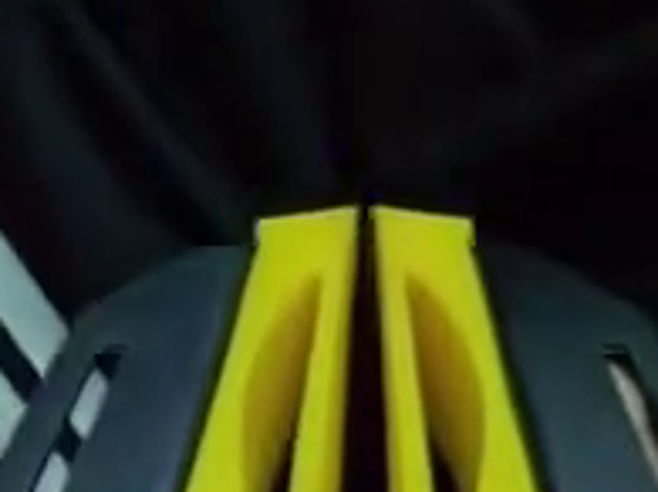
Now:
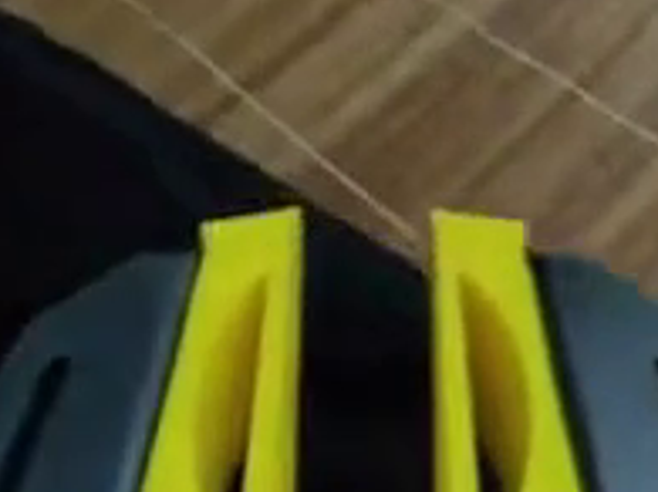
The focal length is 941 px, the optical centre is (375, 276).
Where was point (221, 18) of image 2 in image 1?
out of view
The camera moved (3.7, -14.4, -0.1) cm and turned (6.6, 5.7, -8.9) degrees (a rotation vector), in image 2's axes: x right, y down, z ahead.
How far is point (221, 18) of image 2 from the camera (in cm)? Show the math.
Match in image 1: out of view, so can't triangulate
Estimated depth ≈ 38.1 cm
